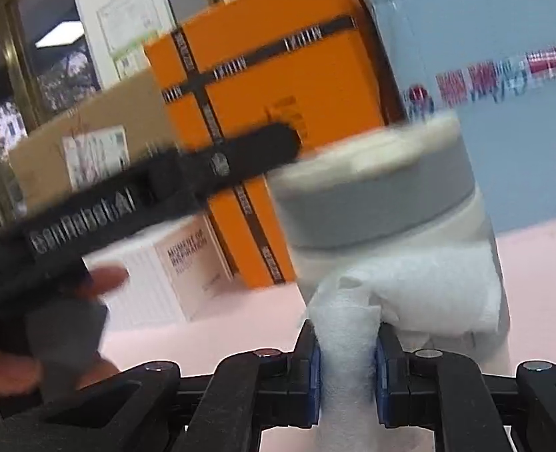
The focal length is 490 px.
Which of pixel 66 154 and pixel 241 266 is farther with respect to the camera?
pixel 66 154

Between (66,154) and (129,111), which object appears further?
(66,154)

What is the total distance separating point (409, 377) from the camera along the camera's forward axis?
9.4cm

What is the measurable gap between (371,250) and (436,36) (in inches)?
12.45

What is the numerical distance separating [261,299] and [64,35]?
3933 mm

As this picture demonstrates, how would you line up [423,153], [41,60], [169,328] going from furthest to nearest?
[41,60] → [169,328] → [423,153]

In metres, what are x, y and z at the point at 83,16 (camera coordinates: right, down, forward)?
(-0.948, -0.972, 2.091)

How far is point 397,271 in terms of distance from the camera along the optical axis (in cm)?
13.6

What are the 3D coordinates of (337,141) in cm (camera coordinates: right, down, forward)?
(5.4, -7.8, 45.8)

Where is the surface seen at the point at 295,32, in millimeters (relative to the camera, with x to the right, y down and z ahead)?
(12, -175, 429)

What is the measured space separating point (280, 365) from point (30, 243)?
92 mm

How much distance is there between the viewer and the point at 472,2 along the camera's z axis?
38.7 centimetres

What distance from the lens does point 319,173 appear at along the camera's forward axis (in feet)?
0.56

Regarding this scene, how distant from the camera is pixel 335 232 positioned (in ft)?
0.57

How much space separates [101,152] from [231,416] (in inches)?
25.82

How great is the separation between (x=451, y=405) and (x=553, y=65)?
410 mm

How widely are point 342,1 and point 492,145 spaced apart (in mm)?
190

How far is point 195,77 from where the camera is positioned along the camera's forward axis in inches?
18.97

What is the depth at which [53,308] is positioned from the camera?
19.1 cm

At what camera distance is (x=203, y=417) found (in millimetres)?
74

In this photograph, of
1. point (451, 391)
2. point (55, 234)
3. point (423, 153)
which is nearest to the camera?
point (451, 391)

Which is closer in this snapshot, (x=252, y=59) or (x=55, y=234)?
(x=55, y=234)

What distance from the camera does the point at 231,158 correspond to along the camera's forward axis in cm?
17.7
